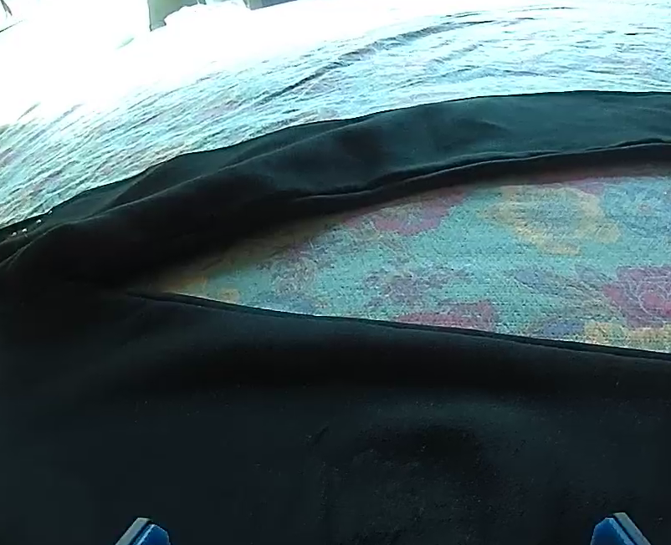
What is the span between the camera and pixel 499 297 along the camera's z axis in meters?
0.24

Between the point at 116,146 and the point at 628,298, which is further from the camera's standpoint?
the point at 116,146

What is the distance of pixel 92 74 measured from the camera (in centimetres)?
131.1

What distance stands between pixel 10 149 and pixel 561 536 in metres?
1.17

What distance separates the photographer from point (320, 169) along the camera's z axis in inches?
13.24

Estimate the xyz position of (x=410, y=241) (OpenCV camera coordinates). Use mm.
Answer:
(42, -18, 291)

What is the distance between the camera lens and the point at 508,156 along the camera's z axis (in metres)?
0.34

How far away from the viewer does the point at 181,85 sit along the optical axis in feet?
2.70

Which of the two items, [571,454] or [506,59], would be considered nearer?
[571,454]

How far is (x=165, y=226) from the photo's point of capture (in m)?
0.32

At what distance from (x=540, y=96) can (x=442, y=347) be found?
330 millimetres

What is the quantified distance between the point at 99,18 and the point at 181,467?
6.059ft

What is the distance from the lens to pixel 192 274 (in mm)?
313

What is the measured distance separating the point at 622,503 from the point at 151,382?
0.21 metres

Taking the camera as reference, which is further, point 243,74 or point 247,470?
point 243,74

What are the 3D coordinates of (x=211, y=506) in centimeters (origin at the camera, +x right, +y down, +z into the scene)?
(-4.9, 8.7, 17.7)

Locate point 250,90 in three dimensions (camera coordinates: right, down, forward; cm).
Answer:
(-11.5, -24.7, 65.5)

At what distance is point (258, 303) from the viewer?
0.28 meters

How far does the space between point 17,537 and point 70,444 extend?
0.05m

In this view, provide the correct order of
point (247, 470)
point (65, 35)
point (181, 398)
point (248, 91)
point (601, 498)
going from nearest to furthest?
1. point (601, 498)
2. point (247, 470)
3. point (181, 398)
4. point (248, 91)
5. point (65, 35)

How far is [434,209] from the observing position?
313 mm

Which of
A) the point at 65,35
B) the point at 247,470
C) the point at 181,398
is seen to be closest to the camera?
the point at 247,470

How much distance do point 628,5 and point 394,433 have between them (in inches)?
43.88
